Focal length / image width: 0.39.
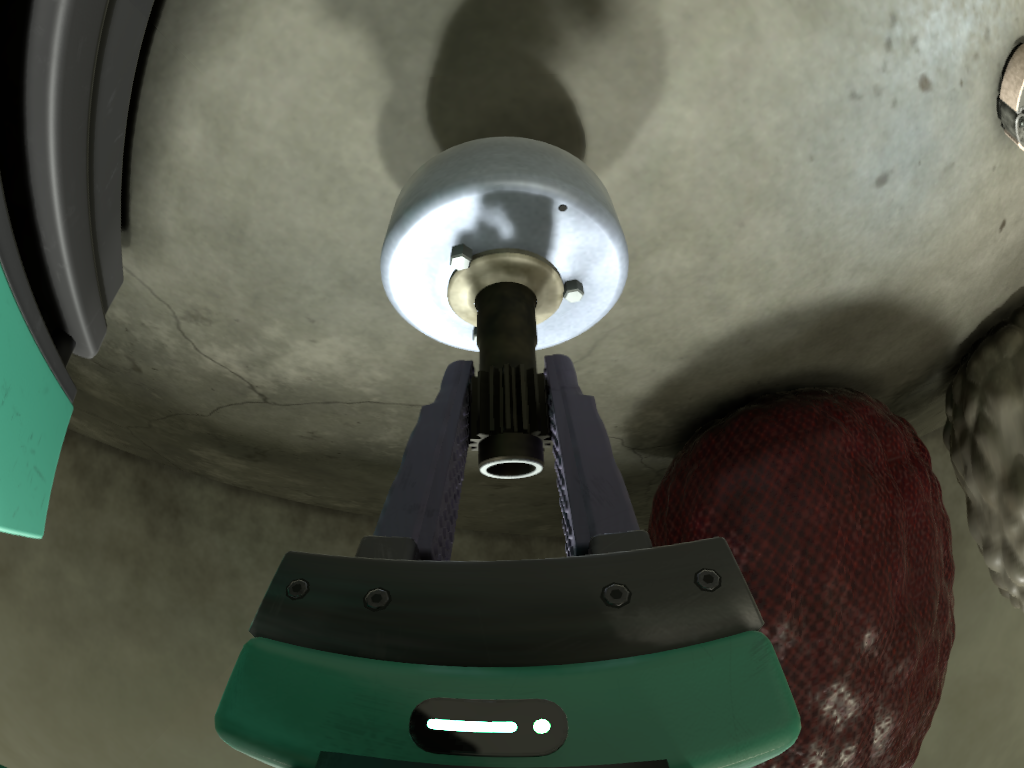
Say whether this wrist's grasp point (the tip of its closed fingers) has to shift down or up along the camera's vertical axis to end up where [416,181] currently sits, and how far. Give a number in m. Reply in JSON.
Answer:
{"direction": "up", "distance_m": 0.079}

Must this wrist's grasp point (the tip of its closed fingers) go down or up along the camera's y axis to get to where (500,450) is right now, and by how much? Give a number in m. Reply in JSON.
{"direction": "down", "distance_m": 0.025}

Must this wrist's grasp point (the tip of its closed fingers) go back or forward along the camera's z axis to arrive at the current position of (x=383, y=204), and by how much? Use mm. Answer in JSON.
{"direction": "forward", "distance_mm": 60}

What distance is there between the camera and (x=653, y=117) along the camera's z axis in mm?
178

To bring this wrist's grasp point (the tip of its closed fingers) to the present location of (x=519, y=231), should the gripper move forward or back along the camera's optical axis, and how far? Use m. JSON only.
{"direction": "back", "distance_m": 0.025}

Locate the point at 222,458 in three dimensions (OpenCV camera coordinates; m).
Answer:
(-0.630, 0.162, 0.691)

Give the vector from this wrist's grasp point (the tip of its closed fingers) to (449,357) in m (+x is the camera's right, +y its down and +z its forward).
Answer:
(-0.062, -0.023, 0.223)

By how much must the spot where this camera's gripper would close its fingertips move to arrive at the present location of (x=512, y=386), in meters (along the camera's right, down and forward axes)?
(0.001, 0.005, -0.034)

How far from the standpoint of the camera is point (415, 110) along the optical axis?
0.570 feet

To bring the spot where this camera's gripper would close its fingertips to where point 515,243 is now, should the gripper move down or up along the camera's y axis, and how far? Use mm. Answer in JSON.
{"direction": "up", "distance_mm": 51}

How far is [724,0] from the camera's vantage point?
0.108 m

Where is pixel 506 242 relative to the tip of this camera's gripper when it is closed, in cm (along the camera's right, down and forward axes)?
(-0.1, -5.1, -2.2)

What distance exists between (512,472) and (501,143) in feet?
0.416

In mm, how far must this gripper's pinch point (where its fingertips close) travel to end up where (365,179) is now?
157

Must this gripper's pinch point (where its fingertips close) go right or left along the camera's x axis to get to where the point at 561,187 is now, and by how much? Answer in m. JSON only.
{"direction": "right", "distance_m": 0.019}

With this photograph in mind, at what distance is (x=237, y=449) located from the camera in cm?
63.5

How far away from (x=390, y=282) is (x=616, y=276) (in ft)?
0.327

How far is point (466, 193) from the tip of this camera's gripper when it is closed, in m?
0.077

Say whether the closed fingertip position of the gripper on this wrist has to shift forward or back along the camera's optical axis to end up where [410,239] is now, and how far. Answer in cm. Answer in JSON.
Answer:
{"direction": "back", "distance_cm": 2.4}
